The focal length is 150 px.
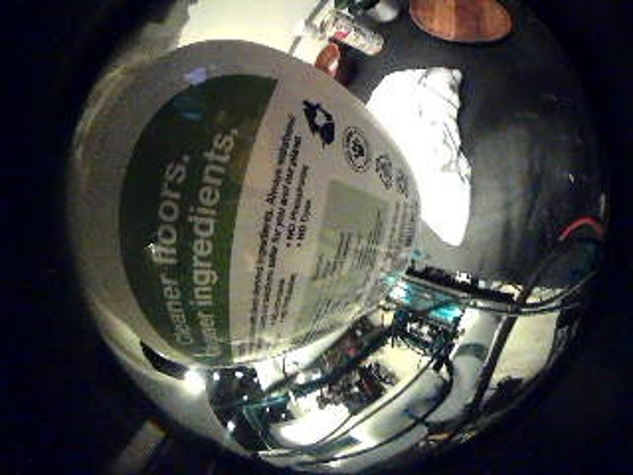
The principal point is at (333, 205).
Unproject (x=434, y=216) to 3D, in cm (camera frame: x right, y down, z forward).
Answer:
(20.9, 3.4, 28.5)

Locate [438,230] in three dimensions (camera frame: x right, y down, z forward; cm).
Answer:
(22.1, 6.5, 28.4)

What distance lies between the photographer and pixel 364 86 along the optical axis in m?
0.39

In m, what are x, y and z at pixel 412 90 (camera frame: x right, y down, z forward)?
(0.157, -0.230, 0.242)

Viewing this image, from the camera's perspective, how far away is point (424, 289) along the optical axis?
0.40 metres

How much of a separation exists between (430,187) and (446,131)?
0.12m

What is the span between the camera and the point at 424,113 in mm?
249

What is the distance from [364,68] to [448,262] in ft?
1.97

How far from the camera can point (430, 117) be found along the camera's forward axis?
24.3 centimetres

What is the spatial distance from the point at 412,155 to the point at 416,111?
0.309ft

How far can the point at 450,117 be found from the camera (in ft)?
0.71

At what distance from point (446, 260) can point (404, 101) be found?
367mm

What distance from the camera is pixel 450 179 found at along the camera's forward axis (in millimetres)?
226

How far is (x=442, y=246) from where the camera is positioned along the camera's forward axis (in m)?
0.29

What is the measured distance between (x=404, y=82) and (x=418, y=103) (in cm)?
6.6

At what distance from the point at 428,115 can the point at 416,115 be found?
0.03 m

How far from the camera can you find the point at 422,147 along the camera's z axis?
27.0 centimetres

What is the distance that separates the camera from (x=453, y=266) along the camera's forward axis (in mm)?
263
